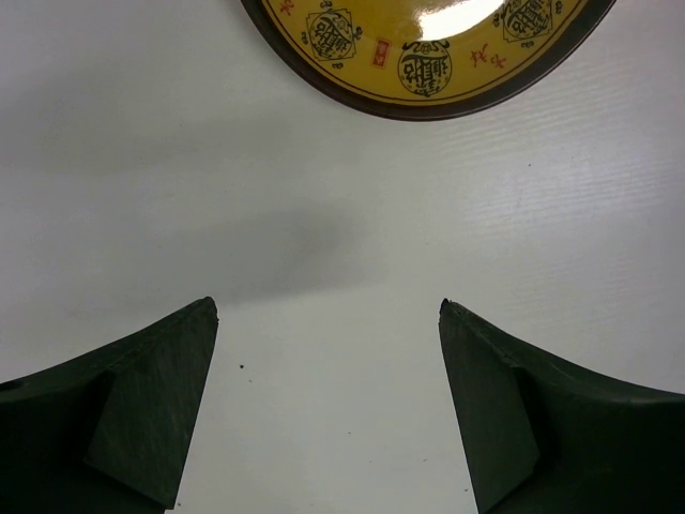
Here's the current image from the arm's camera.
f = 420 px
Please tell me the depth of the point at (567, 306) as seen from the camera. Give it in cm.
24.3 cm, roughly.

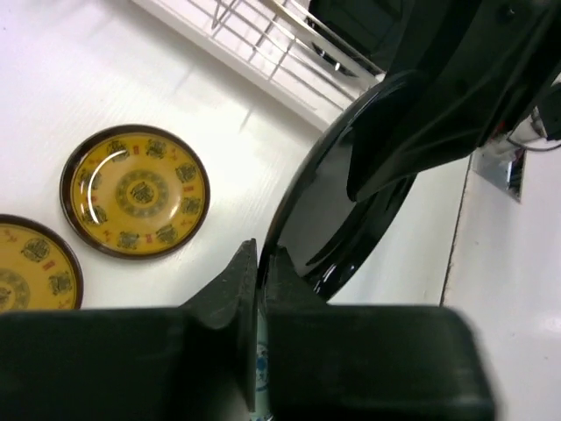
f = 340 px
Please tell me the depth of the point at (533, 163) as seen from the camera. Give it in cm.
67.1 cm, roughly.

